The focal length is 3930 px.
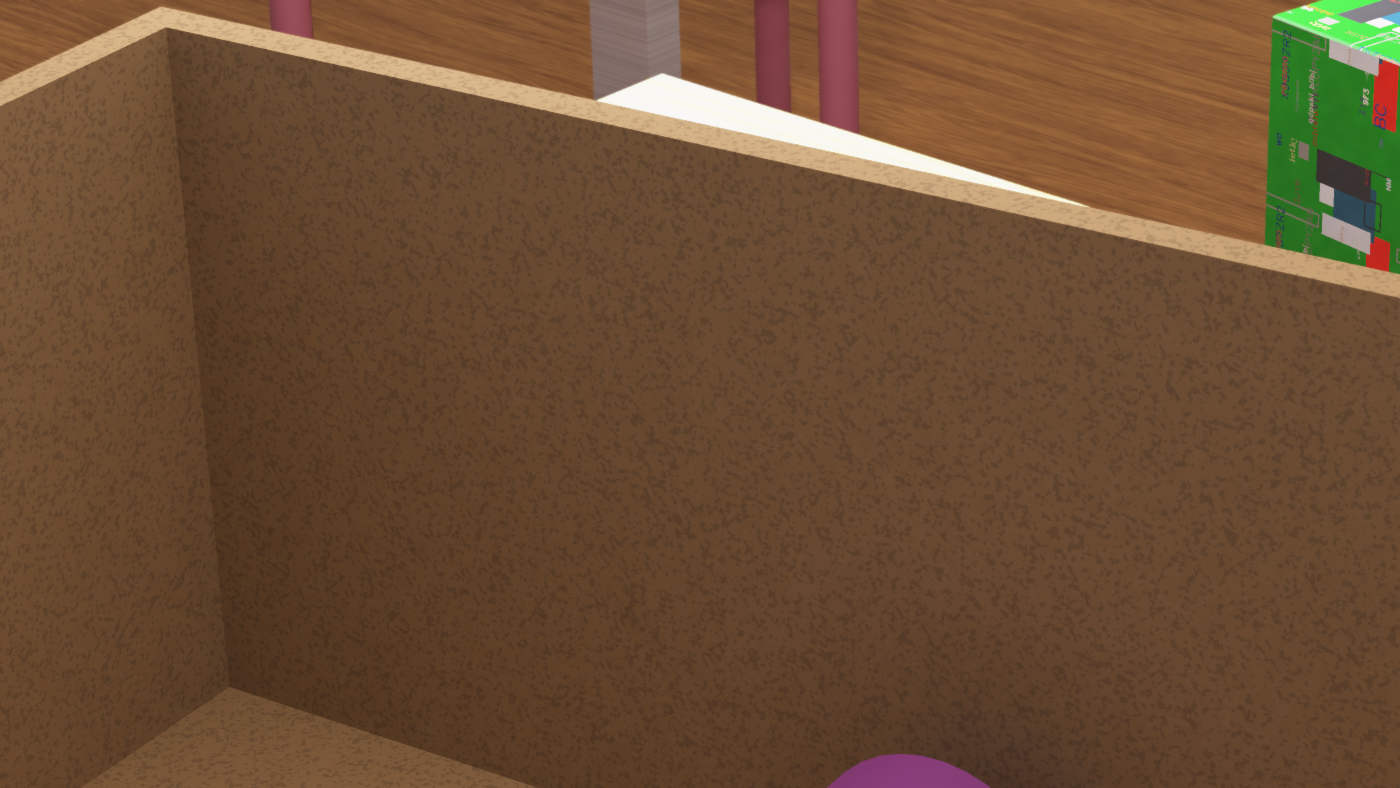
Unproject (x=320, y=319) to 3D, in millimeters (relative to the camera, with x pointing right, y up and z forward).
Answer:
(-109, 21, 1132)

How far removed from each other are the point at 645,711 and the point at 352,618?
106 mm

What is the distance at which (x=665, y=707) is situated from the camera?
43.87 inches

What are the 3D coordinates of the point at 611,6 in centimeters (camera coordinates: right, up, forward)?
(-6.7, 29.3, 297.2)

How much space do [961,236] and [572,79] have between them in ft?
8.461

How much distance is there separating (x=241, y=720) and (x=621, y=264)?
0.740 ft

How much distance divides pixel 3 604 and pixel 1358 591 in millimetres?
390

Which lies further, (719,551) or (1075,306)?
(719,551)

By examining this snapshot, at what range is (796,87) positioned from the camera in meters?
3.519

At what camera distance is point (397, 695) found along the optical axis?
1.174 meters

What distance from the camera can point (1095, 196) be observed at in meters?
3.274

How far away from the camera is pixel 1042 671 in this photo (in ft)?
3.388

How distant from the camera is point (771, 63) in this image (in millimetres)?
3153

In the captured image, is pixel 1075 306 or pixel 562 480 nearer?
pixel 1075 306

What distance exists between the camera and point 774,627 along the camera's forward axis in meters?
1.079

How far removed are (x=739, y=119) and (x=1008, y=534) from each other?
635mm

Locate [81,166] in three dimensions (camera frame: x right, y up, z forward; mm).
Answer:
(-174, 64, 1103)

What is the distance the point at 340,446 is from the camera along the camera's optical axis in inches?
45.16

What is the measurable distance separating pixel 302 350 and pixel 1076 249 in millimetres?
268

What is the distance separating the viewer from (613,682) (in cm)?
112.2
